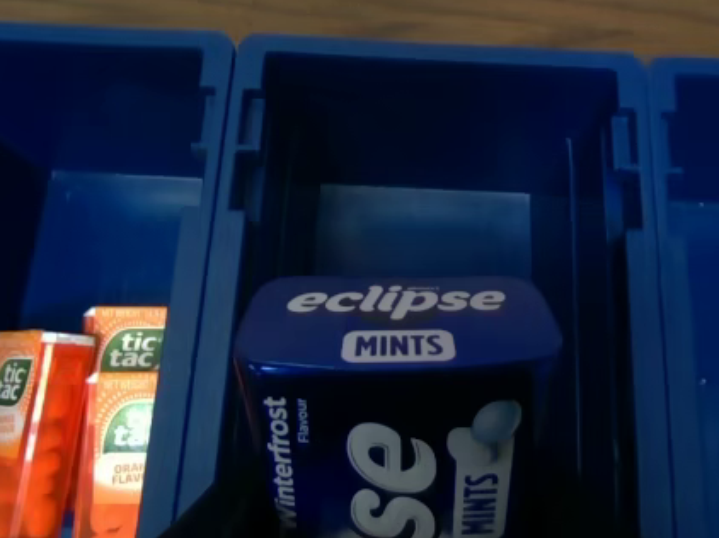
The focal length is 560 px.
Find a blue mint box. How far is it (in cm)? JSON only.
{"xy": [401, 395], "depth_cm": 6.3}
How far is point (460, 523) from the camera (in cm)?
6.9
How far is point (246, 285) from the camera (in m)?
0.127
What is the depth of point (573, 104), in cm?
15.3
